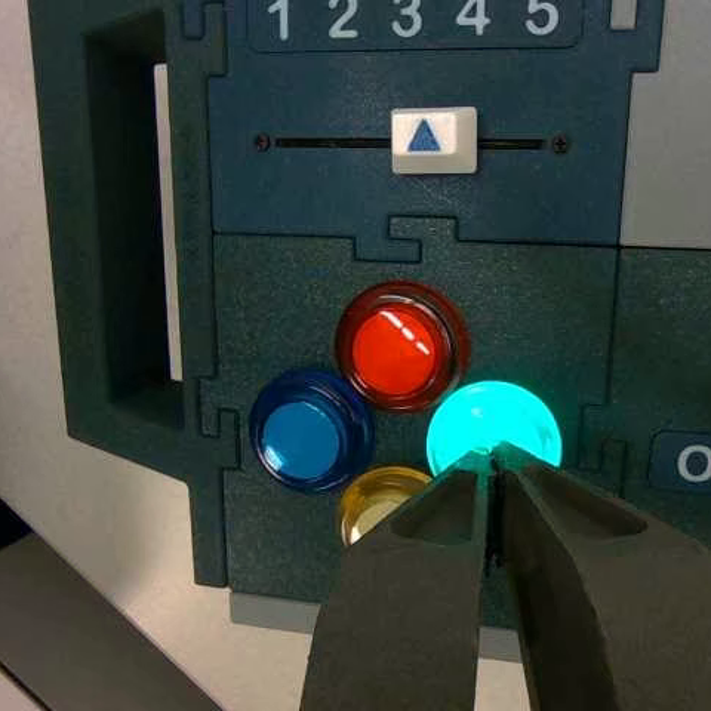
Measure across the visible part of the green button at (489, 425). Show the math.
Physical size ≈ 3.1 cm
Edges: (428, 431), (554, 420)
Size in the image = √((554 - 428)² + (431 - 420)²) = 126 px
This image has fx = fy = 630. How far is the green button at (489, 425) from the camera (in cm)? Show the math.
Depth = focal length × physical size / size in the image = 630 × 3.1 / 126 = 15.5 cm
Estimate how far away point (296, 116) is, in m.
0.151
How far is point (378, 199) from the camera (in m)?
0.152
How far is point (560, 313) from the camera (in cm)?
15.0
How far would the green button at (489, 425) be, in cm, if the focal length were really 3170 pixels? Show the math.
Depth = focal length × physical size / size in the image = 3170 × 3.1 / 126 = 78.0 cm
